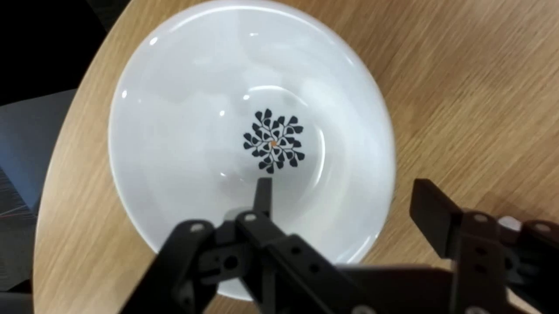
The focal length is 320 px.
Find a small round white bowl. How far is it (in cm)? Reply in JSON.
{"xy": [247, 100], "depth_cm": 19.9}
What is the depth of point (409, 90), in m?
0.183
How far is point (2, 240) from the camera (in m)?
1.424
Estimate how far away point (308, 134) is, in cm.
19.5
